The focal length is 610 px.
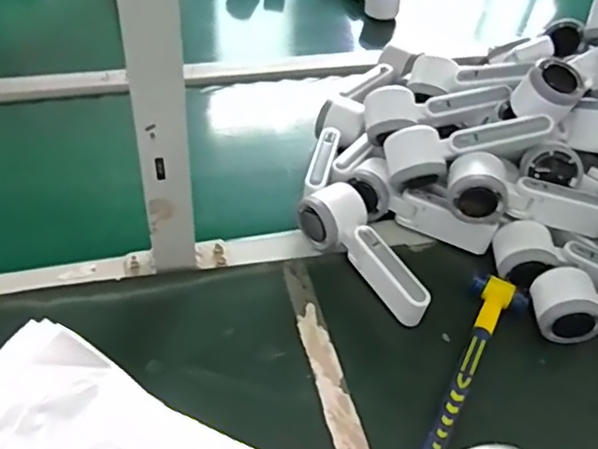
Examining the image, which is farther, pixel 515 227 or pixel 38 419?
pixel 515 227

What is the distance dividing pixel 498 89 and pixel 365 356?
345mm

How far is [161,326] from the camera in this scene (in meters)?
0.548

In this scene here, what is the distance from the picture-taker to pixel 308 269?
0.618m

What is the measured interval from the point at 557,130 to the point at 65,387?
0.559 metres

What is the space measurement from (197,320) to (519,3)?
1190 mm

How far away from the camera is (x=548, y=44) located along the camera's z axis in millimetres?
686

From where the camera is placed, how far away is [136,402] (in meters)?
0.461

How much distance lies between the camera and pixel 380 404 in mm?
539

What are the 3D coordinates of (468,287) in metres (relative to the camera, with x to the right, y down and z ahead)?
(0.170, 0.064, 0.614)

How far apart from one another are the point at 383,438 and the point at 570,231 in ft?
0.963

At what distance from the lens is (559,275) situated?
0.588 m

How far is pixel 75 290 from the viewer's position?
564mm

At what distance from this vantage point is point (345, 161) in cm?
70.0

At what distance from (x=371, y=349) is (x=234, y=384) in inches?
5.22

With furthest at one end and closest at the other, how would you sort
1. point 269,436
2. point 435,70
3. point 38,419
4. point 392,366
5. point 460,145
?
point 435,70 → point 460,145 → point 392,366 → point 269,436 → point 38,419

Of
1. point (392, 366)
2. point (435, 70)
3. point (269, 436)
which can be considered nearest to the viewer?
point (269, 436)

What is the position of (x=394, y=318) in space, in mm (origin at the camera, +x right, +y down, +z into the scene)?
(93, 91, 590)

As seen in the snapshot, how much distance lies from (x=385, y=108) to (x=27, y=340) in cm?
44.4

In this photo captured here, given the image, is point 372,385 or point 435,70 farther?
point 435,70

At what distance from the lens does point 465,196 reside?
609mm

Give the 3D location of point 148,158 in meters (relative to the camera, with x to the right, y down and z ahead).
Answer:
(-0.121, -0.053, 0.493)
